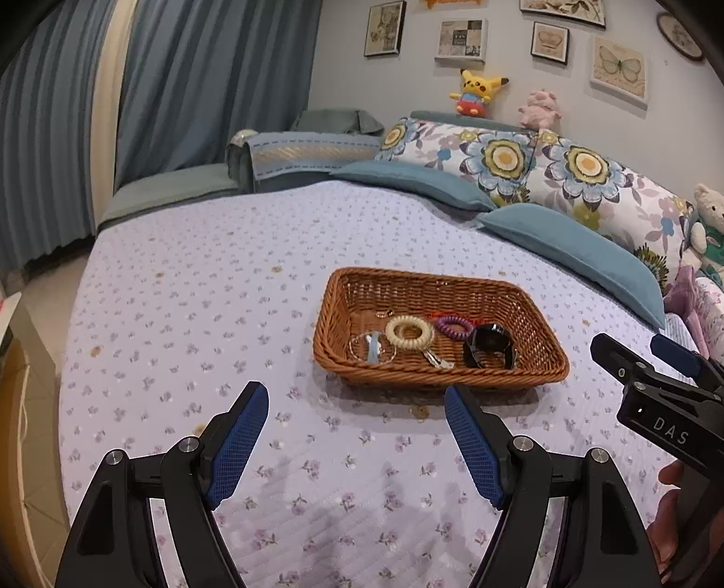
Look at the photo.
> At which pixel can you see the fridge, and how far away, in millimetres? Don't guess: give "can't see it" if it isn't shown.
can't see it
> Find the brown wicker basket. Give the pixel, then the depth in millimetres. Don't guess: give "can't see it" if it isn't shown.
346,289, 398 mm
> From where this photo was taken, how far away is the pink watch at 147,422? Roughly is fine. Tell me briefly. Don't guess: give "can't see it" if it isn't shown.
can't see it
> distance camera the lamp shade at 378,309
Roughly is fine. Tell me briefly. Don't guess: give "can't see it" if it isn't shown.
can't see it
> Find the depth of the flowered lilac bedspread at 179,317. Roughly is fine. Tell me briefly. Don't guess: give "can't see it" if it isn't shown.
Somewhere near 345 mm.
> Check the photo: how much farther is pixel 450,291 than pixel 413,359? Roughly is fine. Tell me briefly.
Pixel 450,291 is 76 mm farther back.
